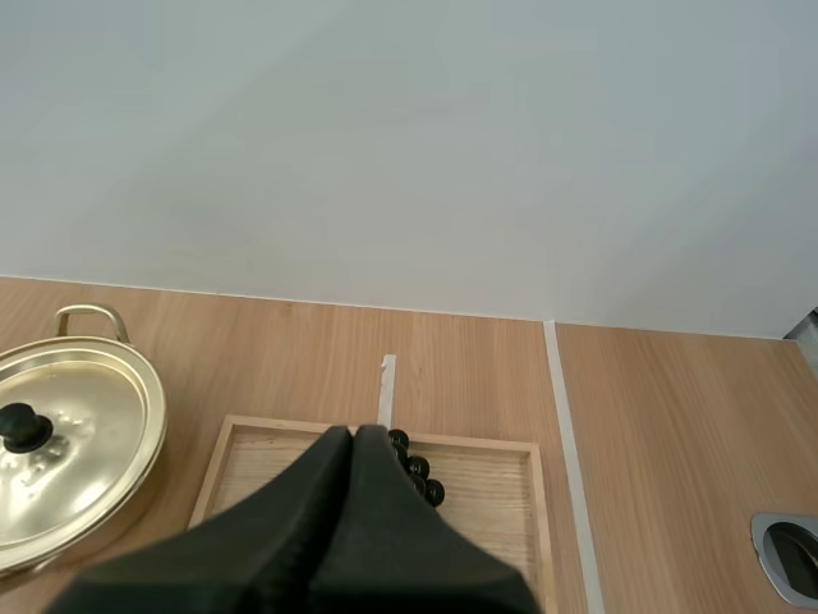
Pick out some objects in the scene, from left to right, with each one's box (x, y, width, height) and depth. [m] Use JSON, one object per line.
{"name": "gold pot with lid", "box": [0, 304, 166, 274], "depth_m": 0.345}
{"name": "wooden tray", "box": [189, 416, 368, 198], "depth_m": 0.395}
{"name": "black ball", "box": [389, 430, 20, 19], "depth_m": 0.387}
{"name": "black ball", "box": [406, 455, 23, 25], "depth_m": 0.371}
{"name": "black ball", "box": [424, 478, 21, 30], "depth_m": 0.368}

